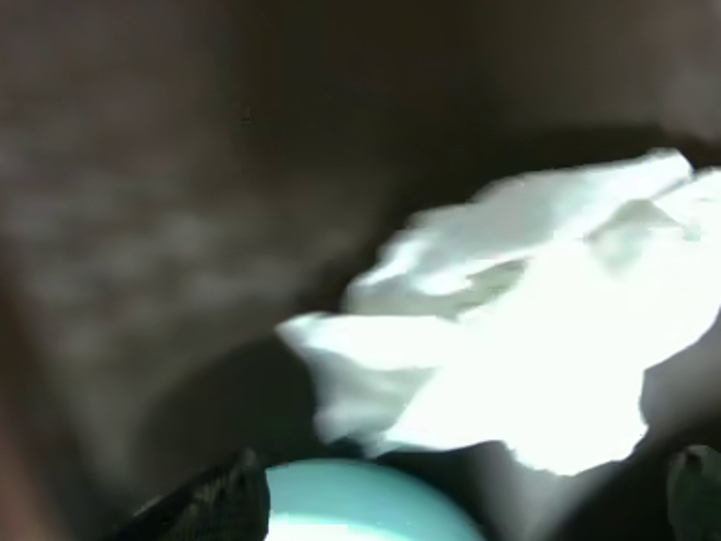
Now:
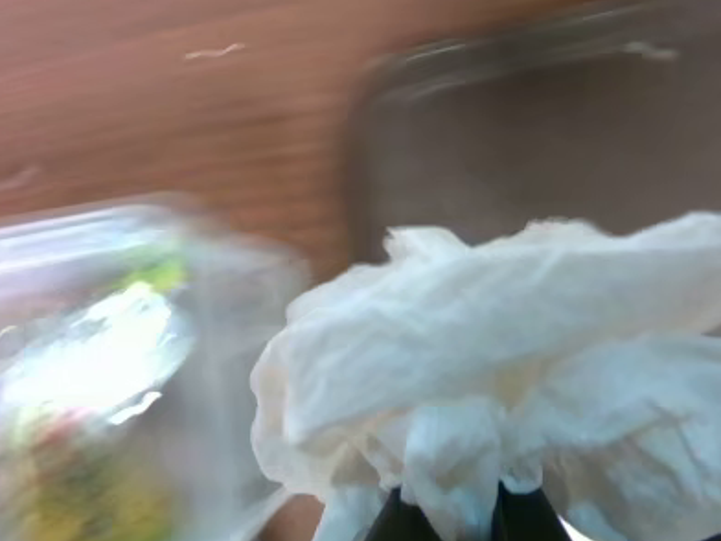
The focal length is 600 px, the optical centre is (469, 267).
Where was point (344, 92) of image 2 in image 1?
out of view
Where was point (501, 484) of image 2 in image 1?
on the gripper
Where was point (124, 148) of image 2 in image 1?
out of view
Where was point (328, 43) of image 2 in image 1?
out of view
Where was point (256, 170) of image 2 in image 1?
out of view
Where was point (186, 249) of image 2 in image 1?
out of view
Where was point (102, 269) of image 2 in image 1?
out of view
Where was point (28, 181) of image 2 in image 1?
out of view
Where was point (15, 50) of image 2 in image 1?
out of view
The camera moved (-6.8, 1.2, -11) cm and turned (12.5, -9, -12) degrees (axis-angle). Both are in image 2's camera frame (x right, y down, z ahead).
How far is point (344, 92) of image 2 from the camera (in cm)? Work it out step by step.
In image 1: out of view, so can't triangulate
Depth by eye ≈ 29.1 cm
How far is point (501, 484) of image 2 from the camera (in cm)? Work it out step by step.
In image 1: it moves with the camera, so can't triangulate
Depth by eye ≈ 7.9 cm
